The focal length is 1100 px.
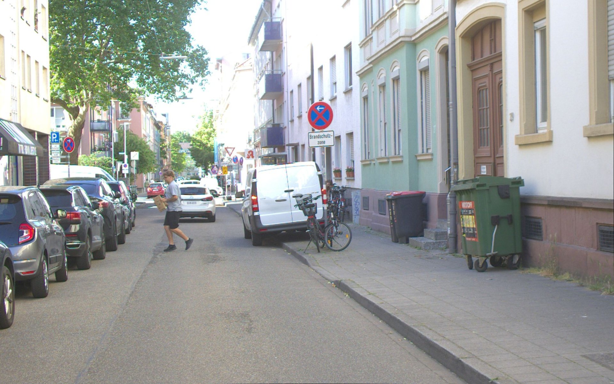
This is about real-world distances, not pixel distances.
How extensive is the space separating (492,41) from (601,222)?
21.5 ft

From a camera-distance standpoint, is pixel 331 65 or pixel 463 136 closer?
pixel 463 136

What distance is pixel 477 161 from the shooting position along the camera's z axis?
19720 mm

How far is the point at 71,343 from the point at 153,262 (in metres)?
10.7

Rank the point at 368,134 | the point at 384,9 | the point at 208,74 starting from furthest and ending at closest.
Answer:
the point at 208,74, the point at 368,134, the point at 384,9

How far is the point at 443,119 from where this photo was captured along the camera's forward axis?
2244 cm

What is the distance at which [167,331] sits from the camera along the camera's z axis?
11.3m

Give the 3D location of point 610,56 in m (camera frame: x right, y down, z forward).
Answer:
(3.71, -1.58, 13.26)

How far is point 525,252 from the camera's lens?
15509mm

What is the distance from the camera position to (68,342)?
10.7 metres

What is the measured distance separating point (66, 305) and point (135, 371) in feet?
17.7

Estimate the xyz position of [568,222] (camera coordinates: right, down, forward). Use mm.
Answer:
(3504, 451, 14567)

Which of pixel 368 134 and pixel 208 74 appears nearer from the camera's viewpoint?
pixel 368 134

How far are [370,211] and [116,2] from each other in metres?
36.1

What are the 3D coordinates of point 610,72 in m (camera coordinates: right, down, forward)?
(3.71, -1.39, 13.27)

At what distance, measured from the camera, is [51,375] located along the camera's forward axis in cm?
876

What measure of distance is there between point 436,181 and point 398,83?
3912 millimetres

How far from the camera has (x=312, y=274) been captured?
18189 mm

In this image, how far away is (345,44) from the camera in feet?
123

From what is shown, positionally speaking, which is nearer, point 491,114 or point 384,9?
point 491,114

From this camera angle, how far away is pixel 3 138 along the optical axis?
3246 centimetres

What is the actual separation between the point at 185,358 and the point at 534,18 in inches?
346

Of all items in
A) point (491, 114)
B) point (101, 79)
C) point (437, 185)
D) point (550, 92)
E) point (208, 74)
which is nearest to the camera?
point (550, 92)
